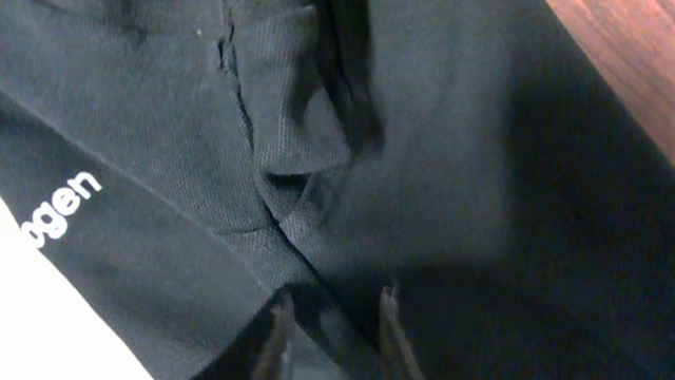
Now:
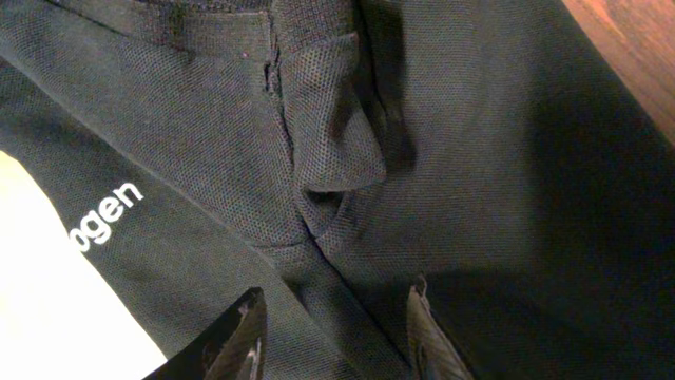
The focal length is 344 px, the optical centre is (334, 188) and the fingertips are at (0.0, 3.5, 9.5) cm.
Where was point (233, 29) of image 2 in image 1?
[186, 4]
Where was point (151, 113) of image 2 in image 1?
[100, 96]
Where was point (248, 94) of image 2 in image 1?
[203, 74]
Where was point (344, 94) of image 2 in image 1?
[302, 70]
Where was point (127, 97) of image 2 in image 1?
[73, 80]
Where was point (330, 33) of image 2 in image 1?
[285, 5]
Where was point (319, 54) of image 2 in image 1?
[273, 28]
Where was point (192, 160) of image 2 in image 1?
[146, 145]
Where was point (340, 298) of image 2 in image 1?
[310, 284]
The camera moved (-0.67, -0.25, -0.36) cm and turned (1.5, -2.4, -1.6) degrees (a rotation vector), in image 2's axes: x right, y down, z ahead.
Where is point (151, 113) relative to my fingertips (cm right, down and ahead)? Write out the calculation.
Same point in image 1: (100, 96)
Lens distortion: small
Without the rotation = (100, 96) rotated by (-1.5, 2.4, 1.6) degrees = (124, 102)
Shift in x = 124 - 151 = -27 px
Pixels from centre = 124 - 334 = -210 px
Depth = (focal length * move right - pixels from centre * move ahead) / shift = (344 * (-0.67) - (-210) * (-0.36)) / (-27) = (-230.48 - 75.6) / (-27) = -306.08 / (-27) = 11.3 cm
Right of the camera = (x - centre x) * depth / focal length = (151 - 334) * 11.3 / 344 = -6.0 cm
Down from the camera = (y - centre y) * depth / focal length = (113 - 188) * 11.3 / 344 = -2.5 cm
From the fingertips = (right, down, depth) - fingertips = (-6.0, -2.5, 11.3) - (0.0, 3.5, 9.5) = (-6.0, -6.0, 1.8) cm
Between the fingers? no
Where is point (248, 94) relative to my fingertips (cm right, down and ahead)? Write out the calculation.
Same point in image 1: (203, 74)
Lens distortion: small
Without the rotation = (203, 74) rotated by (-1.5, 2.4, 1.6) degrees = (223, 82)
Shift in x = 223 - 248 = -25 px
Pixels from centre = 223 - 334 = -111 px
Depth = (focal length * move right - pixels from centre * move ahead) / shift = (344 * (-0.67) - (-111) * (-0.36)) / (-25) = (-230.48 - 39.96) / (-25) = -270.44 / (-25) = 10.8 cm
Right of the camera = (x - centre x) * depth / focal length = (248 - 334) * 10.8 / 344 = -2.7 cm
Down from the camera = (y - centre y) * depth / focal length = (94 - 188) * 10.8 / 344 = -3.0 cm
From the fingertips = (right, down, depth) - fingertips = (-2.7, -3.0, 10.8) - (0.0, 3.5, 9.5) = (-2.7, -6.5, 1.3) cm
Between the fingers? no
